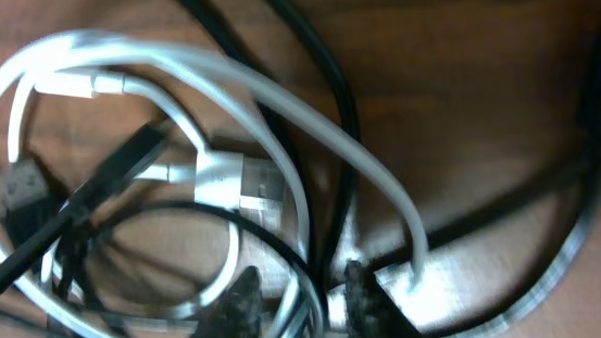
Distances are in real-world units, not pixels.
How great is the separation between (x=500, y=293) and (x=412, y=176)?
4.3 cm

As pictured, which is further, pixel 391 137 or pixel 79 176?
pixel 79 176

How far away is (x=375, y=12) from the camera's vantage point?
0.083m

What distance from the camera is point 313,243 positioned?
0.107m

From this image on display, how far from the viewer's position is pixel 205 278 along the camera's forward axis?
122 mm

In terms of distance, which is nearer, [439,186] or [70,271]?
[439,186]

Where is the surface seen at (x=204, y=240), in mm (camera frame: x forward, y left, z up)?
(117, 32, -24)

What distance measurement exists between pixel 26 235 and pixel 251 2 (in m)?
0.110

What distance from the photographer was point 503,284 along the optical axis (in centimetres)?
9.9

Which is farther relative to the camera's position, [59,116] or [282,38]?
[59,116]

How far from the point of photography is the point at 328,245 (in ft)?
0.349

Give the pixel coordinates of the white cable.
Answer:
(114, 47)

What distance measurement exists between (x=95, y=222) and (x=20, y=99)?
4.7cm

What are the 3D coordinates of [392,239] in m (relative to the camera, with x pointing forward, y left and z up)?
(0.102, -0.027, -0.020)

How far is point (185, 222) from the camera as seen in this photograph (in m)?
0.116

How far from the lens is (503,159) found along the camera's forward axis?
8.8 cm

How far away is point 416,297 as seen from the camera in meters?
0.106

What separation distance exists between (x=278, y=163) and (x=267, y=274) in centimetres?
3.9
